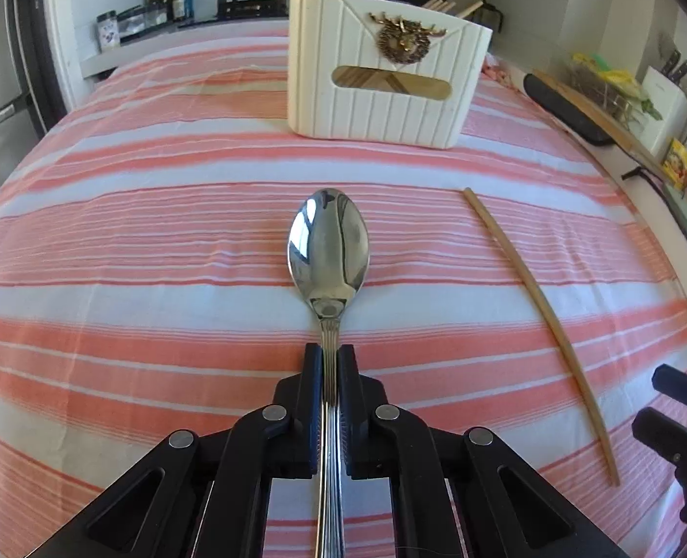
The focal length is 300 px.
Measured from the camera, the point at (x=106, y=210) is 162 millimetres away.
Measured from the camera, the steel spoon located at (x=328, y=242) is 144 millimetres away.
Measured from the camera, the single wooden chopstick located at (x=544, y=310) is 155 millimetres away.
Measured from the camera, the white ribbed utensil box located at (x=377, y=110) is 213 millimetres away.
